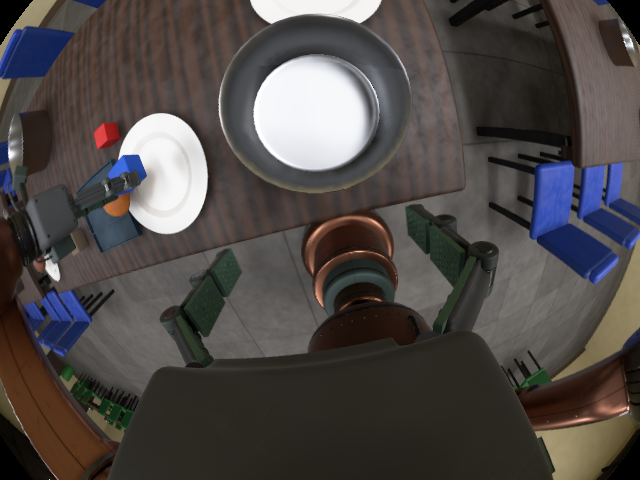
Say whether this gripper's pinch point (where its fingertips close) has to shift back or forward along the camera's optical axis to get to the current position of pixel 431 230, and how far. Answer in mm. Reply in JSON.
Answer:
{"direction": "back", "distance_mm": 51}

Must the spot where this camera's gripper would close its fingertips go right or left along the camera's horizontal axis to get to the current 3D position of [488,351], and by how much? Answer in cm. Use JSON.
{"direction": "right", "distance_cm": 3.6}

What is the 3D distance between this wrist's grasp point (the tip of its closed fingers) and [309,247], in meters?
0.999

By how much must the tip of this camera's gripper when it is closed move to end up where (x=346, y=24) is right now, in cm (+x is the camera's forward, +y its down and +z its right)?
(2.2, -27.6, 3.5)

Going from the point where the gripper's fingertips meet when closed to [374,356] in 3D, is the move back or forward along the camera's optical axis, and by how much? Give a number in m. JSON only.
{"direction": "back", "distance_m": 0.128}

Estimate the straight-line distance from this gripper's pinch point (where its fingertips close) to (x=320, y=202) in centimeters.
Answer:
28.5

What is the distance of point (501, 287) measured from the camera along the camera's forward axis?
5.171 ft

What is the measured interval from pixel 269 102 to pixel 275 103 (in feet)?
0.038

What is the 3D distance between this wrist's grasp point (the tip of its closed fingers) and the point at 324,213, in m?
0.290

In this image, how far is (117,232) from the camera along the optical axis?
0.464 meters

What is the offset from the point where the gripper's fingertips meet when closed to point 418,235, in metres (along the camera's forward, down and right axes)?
(-0.026, -0.004, 0.069)

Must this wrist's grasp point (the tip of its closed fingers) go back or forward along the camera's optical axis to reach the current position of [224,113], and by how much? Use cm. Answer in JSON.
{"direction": "forward", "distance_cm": 7.2}

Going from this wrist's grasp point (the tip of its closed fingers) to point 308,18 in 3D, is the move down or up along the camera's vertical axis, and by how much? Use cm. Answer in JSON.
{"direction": "up", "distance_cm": 28.1}

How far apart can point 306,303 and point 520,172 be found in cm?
188.4

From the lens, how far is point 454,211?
4.200ft

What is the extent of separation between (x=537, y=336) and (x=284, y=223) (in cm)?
406.6

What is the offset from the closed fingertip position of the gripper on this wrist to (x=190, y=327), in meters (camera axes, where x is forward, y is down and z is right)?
(-0.069, 0.046, -0.068)

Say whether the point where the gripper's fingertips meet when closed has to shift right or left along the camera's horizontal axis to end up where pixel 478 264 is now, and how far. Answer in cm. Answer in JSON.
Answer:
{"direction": "right", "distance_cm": 6.9}

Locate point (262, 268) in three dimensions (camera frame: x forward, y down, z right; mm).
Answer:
(1454, 189, -381)

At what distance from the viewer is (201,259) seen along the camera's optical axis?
142.8 cm
